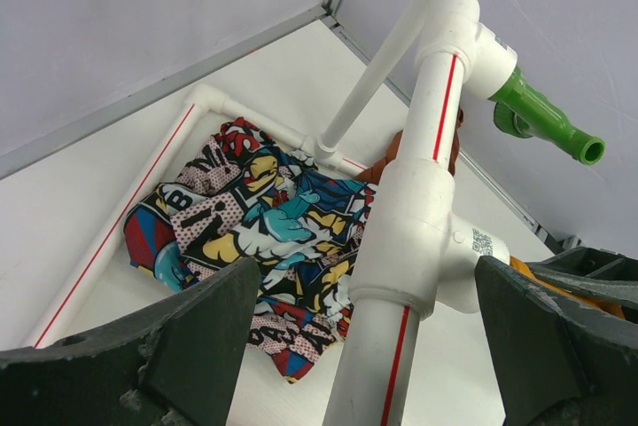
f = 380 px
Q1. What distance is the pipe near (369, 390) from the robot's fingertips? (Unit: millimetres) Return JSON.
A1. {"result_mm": 46}

